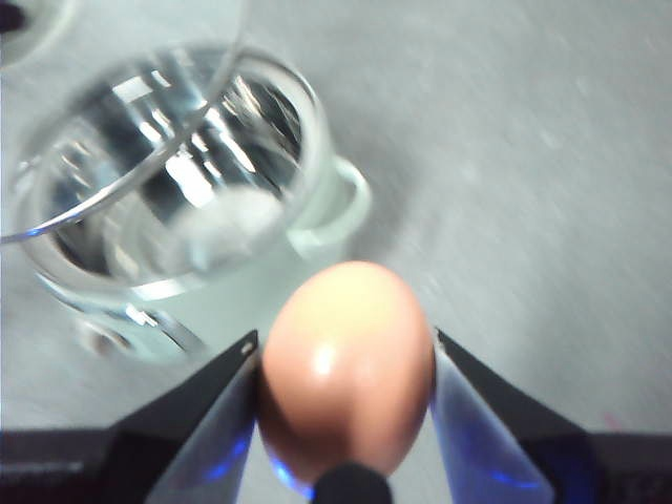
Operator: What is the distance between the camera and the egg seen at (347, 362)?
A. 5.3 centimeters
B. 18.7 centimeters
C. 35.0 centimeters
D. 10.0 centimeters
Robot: D
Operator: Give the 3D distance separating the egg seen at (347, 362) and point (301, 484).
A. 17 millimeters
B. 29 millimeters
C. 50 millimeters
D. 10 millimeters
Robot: B
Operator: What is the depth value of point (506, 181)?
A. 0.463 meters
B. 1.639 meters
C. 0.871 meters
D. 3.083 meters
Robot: A
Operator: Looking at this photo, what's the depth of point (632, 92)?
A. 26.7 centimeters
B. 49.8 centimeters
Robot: B
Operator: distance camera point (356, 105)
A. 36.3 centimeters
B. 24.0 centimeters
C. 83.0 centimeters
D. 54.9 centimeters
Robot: D
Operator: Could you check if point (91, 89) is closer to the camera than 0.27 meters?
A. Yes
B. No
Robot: B
